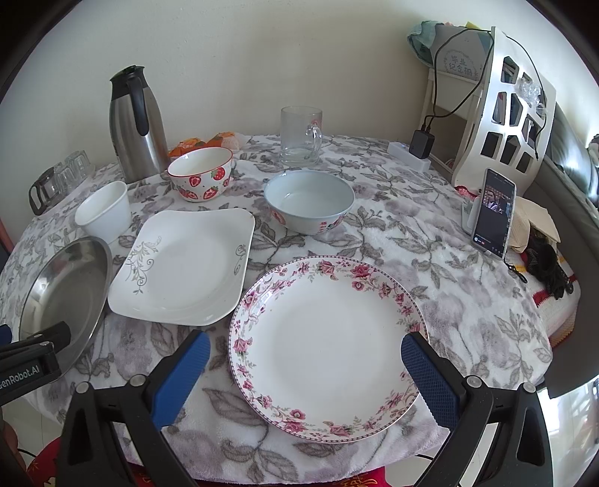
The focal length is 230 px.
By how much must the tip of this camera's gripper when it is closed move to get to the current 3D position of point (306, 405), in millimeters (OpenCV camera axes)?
(1, 80, 36)

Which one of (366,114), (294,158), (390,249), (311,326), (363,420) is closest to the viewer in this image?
(363,420)

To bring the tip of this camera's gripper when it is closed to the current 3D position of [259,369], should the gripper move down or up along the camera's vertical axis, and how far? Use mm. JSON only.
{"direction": "down", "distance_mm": 53}

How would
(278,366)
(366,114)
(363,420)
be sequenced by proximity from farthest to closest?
(366,114), (278,366), (363,420)

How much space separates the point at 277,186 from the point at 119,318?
0.870ft

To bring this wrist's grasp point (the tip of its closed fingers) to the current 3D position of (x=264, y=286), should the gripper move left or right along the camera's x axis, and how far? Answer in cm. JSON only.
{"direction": "left", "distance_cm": 3.9}

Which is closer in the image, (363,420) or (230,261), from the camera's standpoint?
(363,420)

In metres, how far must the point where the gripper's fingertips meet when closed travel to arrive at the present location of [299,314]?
0.096

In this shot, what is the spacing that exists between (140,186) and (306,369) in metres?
0.468

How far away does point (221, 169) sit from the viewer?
0.309 m

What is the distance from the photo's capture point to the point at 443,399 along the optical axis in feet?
0.199

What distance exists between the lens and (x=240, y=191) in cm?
36.2

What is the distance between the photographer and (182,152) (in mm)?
425

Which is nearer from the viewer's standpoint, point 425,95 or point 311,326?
point 311,326

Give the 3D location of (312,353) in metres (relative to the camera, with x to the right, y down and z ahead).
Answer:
(0.008, 0.081, 0.199)

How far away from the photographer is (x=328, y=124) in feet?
1.930

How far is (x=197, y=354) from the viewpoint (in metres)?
0.088

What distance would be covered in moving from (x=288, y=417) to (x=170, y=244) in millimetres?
254

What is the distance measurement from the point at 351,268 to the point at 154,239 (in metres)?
0.257

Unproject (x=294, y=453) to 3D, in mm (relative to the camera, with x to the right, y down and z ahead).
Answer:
(-8, 151, 138)

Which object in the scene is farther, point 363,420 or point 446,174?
point 446,174

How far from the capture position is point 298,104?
0.533 meters

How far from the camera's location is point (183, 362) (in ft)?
0.252

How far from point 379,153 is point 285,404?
565mm

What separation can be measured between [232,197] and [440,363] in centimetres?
35.7

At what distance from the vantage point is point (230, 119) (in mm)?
532

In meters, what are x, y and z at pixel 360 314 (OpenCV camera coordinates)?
(0.058, 0.051, 0.228)
